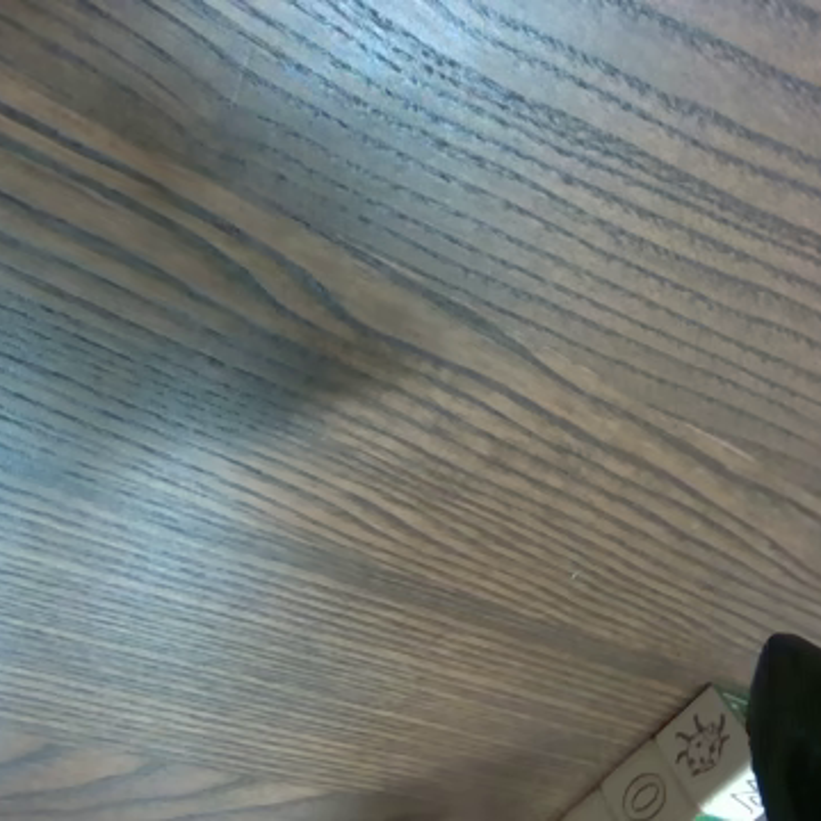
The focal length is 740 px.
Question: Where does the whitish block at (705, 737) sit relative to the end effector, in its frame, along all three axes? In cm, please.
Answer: right by 12.2 cm; down by 14.0 cm; forward by 10.8 cm

